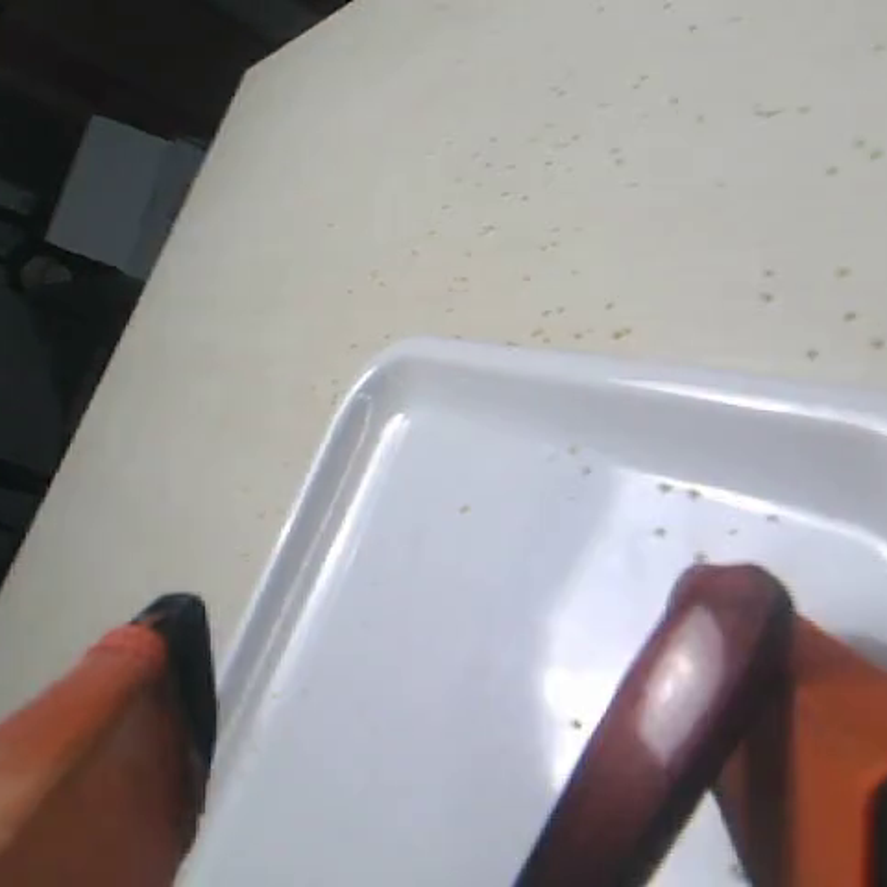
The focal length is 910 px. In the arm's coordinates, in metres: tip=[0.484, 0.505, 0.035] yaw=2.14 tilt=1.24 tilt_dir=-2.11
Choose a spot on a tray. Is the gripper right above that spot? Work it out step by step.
Tray: at (505, 507)
Where the gripper would land: (670, 734)
Error right in the image ~ -0.035 m
Error up in the image ~ 0.057 m
Image right, in the arm's axes = (cos(yaw), sin(yaw)) = (cos(2.14), sin(2.14)) = (-0.539, 0.842)
Image up, in the arm's axes = (-sin(yaw), cos(yaw)) = (-0.842, -0.539)
Move = error right * image right + error up * image up = -0.035 * (-0.539, 0.842) + 0.057 * (-0.842, -0.539) = (-0.029, -0.060) m
Goal = tip + move = (0.484, 0.505) + (-0.029, -0.060) = (0.455, 0.445) m
Length of the move = sqrt((-0.029)**2 + (-0.060)**2) = 0.067 m
Lined up (within 0.02 m)? 0.067 >= 0.02, so no
